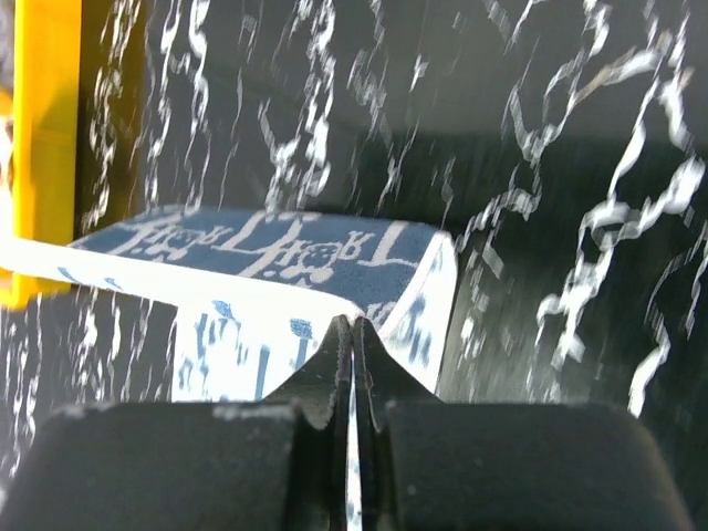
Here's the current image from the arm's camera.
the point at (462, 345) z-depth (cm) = 26.6
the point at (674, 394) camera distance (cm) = 21.2
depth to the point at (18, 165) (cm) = 43.2
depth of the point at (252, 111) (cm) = 34.5
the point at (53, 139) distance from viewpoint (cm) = 45.8
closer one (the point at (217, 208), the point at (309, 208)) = point at (309, 208)
